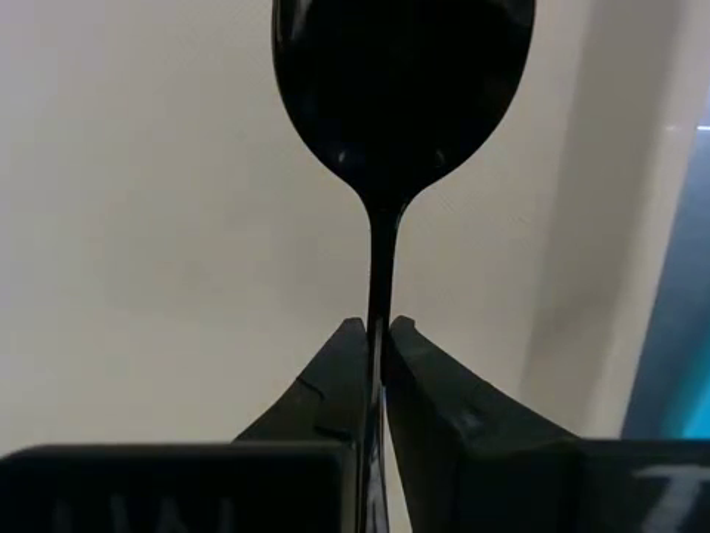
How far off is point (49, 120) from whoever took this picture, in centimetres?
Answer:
13.1 centimetres
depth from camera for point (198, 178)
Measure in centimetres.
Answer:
13.2 centimetres
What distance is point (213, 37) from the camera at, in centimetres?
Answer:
12.4 centimetres
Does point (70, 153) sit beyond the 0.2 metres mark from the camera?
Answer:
no
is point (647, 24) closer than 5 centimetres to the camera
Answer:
no
